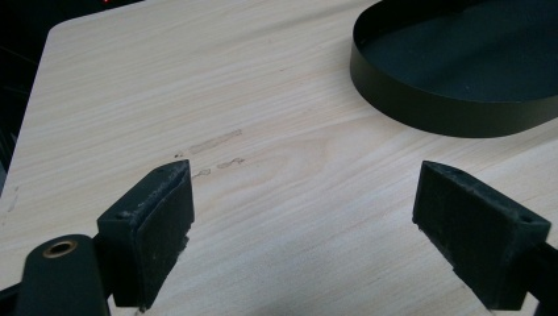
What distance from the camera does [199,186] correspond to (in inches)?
7.51

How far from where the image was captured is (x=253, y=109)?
0.231 m

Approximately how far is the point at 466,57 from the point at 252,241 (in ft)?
0.749

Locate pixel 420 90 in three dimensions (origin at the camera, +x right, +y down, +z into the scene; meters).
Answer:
(0.089, -0.043, 0.180)

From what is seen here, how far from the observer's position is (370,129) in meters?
0.204

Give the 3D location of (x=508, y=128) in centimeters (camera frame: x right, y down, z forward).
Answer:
(14.8, -1.9, 18.2)

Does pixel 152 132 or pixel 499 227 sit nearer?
pixel 499 227

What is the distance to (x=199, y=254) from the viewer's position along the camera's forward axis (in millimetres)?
161

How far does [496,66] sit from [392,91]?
104 mm

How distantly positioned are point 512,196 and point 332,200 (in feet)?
0.333

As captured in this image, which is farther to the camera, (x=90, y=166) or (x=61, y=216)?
(x=90, y=166)

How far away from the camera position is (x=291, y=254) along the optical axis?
0.155 meters

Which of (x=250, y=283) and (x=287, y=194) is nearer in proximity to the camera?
(x=250, y=283)

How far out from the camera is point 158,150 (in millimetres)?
215

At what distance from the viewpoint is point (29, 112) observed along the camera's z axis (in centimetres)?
26.3

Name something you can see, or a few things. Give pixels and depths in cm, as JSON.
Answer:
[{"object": "tray wall", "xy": [421, 104], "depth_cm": 18.5}]

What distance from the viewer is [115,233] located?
0.063 meters

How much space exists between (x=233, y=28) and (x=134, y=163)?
7.56 inches
